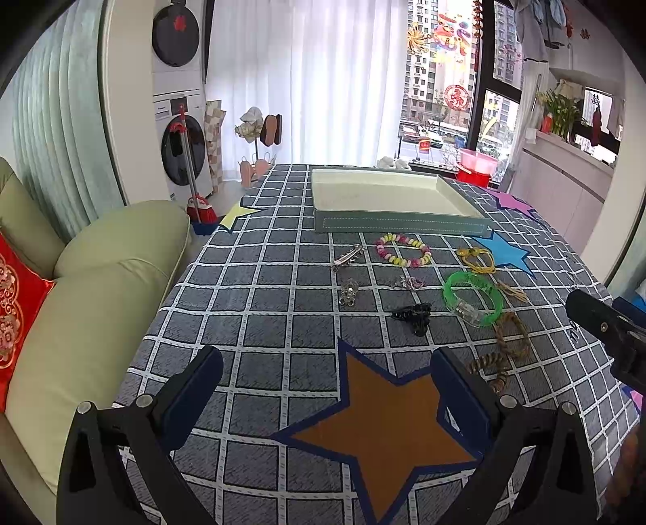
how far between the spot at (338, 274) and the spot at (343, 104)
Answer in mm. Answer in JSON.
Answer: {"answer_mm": 1834}
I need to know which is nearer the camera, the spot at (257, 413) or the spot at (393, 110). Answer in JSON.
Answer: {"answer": "spot at (257, 413)"}
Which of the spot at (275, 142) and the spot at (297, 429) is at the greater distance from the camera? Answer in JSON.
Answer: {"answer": "spot at (275, 142)"}
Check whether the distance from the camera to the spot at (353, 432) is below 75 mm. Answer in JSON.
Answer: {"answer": false}
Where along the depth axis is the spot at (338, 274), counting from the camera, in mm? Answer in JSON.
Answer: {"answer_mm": 278}
